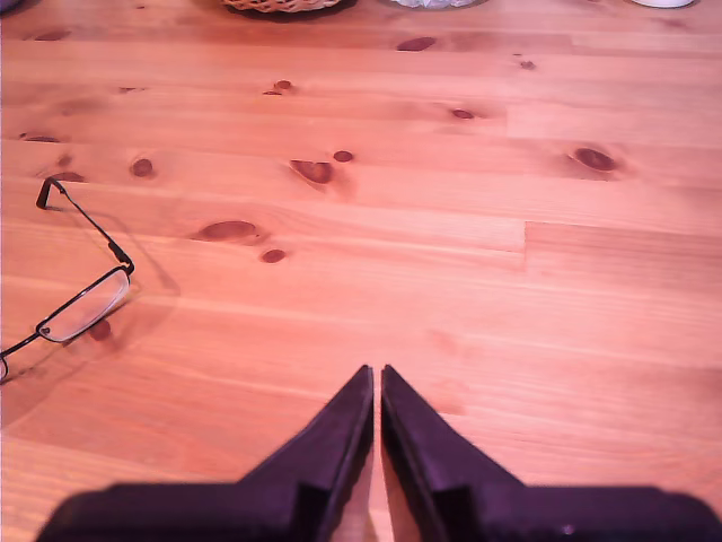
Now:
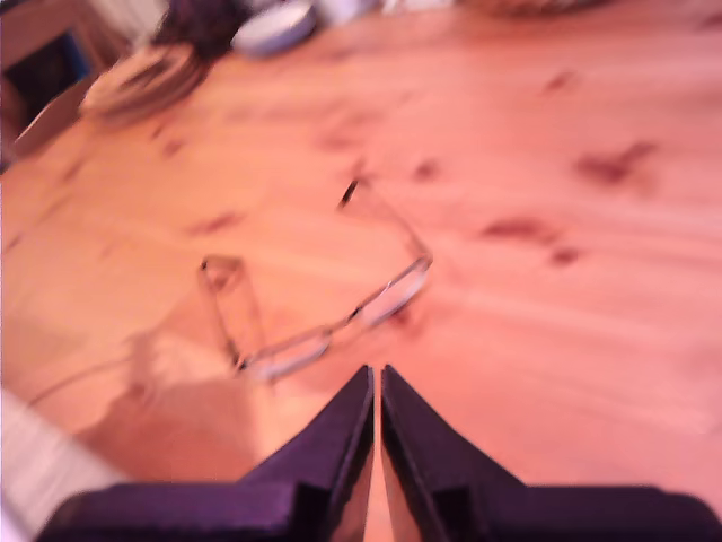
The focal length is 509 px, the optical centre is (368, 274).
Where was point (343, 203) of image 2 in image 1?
[39, 204]
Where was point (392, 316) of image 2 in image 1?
[89, 329]
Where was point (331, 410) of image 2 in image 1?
on the gripper
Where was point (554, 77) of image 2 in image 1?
[279, 80]
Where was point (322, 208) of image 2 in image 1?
[15, 207]
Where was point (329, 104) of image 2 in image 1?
[36, 87]
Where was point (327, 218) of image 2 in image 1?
[19, 220]
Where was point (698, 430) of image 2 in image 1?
hidden
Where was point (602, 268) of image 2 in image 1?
[305, 266]
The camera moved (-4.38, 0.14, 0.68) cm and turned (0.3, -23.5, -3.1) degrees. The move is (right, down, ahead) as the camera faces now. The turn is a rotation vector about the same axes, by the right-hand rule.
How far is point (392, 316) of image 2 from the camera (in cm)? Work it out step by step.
In image 1: (89, 329)
Lens distortion: small
Corrected for the turn = (89, 329) rotated by (-0.3, 23.5, 3.1) degrees = (319, 317)
Parallax in x = 319 - 392 = -73 px
Pixels from centre = 319 - 368 = -49 px
Depth = (focal length * move right - pixels from centre * move ahead) / parallax = (509 * (-4.38) - (-49) * 0.68) / (-73) = (-2229.42 - (-33.32)) / (-73) = -2196.1 / (-73) = 30.1 cm
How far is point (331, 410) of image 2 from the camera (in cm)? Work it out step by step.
In image 1: it moves with the camera, so can't triangulate
Estimated depth: about 10.4 cm
